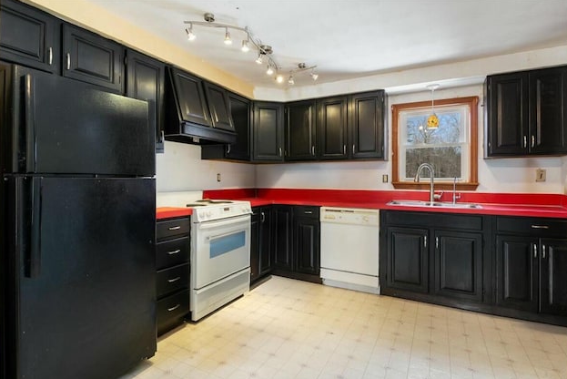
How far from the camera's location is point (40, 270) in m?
1.39

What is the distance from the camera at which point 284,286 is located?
3.43 meters

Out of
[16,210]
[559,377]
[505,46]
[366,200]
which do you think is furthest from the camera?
[366,200]

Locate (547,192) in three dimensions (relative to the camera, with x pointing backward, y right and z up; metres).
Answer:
(-2.97, 2.55, -0.03)

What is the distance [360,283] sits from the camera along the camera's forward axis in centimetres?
325

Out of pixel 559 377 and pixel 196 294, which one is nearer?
pixel 559 377

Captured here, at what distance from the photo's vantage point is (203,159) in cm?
355

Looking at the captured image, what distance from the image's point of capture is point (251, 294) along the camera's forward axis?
125 inches

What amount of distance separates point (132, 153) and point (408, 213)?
8.16 feet

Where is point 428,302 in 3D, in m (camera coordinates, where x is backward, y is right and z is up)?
(-2.97, 1.40, -1.09)

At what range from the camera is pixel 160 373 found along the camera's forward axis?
1.88m

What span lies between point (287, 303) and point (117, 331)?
159 cm

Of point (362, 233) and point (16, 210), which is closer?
point (16, 210)

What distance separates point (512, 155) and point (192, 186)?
3.22 metres

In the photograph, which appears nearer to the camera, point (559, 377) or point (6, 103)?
point (6, 103)

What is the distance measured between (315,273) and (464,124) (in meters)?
2.33

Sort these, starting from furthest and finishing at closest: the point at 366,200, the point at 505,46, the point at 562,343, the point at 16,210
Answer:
the point at 366,200, the point at 505,46, the point at 562,343, the point at 16,210

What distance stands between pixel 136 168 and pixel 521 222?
3.02 metres

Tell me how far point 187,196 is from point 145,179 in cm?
140

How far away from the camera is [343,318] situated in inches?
104

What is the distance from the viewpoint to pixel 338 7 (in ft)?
7.05

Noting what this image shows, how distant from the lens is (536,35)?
99.1 inches

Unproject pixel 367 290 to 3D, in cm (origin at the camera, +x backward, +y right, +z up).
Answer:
(-326, 89, -107)
